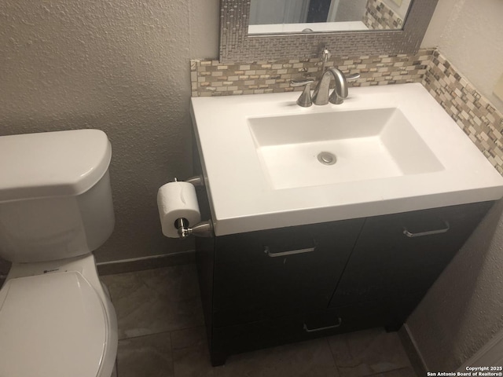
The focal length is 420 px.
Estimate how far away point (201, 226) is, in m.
1.034
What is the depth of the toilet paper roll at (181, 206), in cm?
108.0
